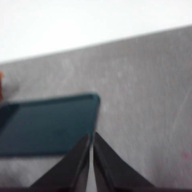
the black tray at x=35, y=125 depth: 37 cm
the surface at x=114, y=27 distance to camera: 66 cm
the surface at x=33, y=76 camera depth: 60 cm
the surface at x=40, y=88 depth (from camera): 51 cm
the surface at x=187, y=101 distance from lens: 33 cm
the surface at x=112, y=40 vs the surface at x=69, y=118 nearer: The surface at x=69, y=118
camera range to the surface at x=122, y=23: 65 cm
